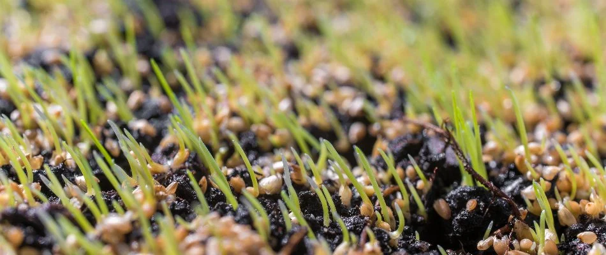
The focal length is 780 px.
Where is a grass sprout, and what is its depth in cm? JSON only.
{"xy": [374, 183], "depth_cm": 14.1}
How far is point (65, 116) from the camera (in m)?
0.162
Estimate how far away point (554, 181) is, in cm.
15.4
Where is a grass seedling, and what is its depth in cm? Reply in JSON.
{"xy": [211, 166], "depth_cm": 14.4}
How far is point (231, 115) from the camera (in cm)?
17.7
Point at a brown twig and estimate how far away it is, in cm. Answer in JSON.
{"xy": [467, 164], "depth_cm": 14.9}
